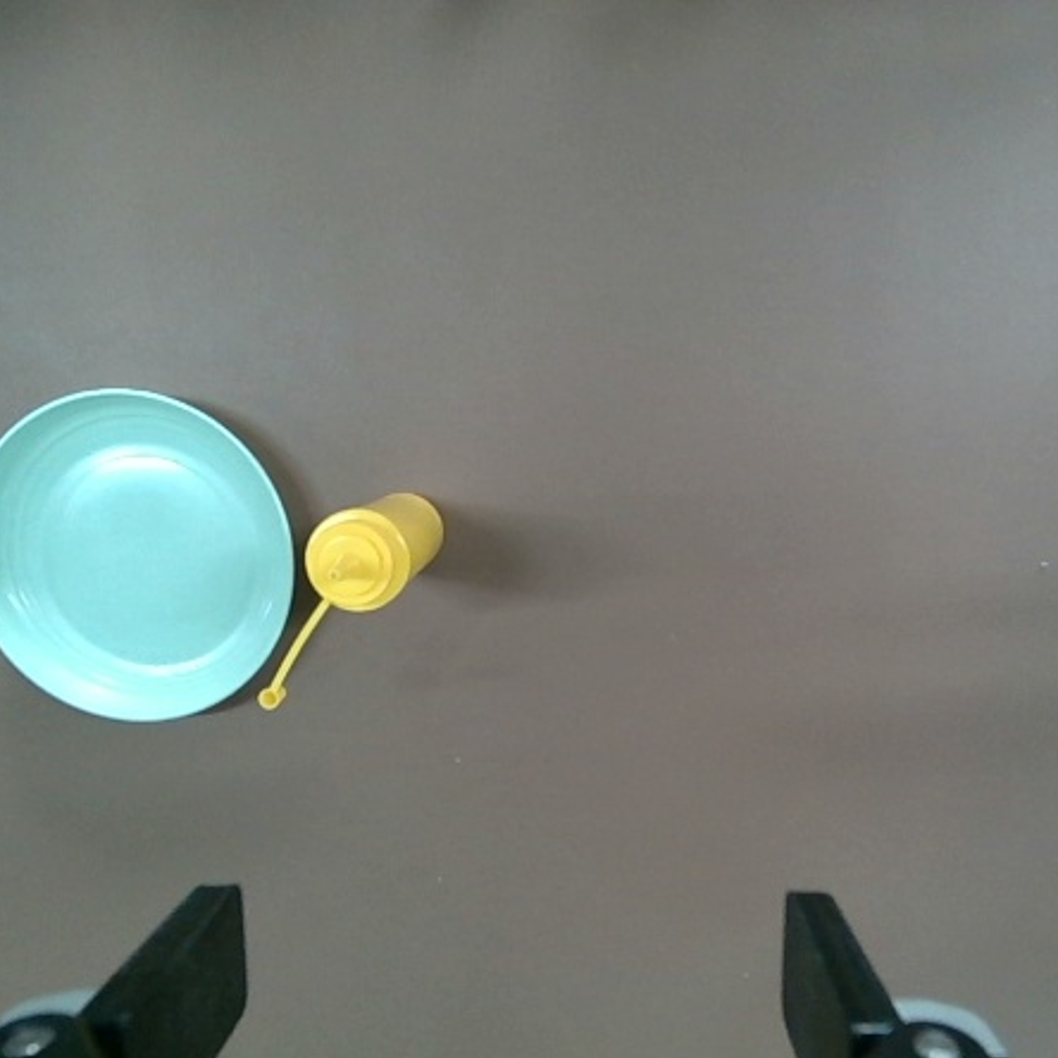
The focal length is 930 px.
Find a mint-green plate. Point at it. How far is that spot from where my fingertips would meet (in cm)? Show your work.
Where the fingertips would meet: pixel (521, 911), depth ≈ 16.4 cm
Mint-green plate: pixel (129, 561), depth ≈ 56.3 cm
Forward = object depth - fingertip depth = 56.3 - 16.4 = 39.9 cm
Right of the fingertips ≈ -26.7 cm
Down from the fingertips ≈ -6.9 cm
Total distance = √(forward² + right² + down²) = √(39.9² + (-26.7)² + (-6.9)²) = 48.5 cm
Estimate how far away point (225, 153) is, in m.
0.529
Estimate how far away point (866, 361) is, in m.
0.541
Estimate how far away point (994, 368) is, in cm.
54.0
